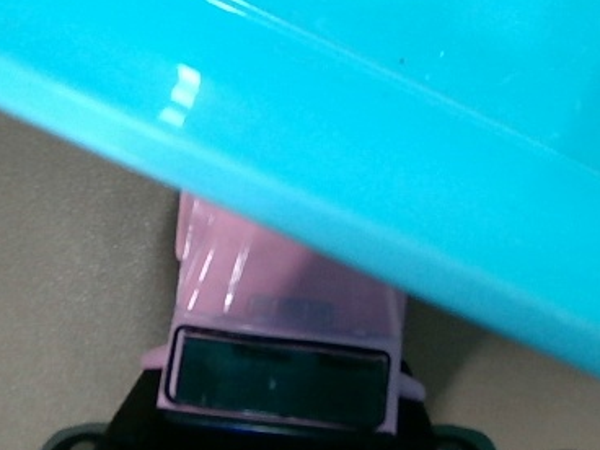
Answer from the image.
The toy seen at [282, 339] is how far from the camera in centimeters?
~13.1 centimeters
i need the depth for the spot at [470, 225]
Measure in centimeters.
~13.4 centimeters
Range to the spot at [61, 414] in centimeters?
~17.8 centimeters
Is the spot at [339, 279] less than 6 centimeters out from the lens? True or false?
False
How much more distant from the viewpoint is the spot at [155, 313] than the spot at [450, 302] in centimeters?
~3.6 centimeters
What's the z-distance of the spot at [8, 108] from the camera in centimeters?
~12.3 centimeters
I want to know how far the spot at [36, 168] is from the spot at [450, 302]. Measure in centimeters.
~10.4 centimeters
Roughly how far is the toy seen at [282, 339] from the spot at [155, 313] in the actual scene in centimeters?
~4.9 centimeters
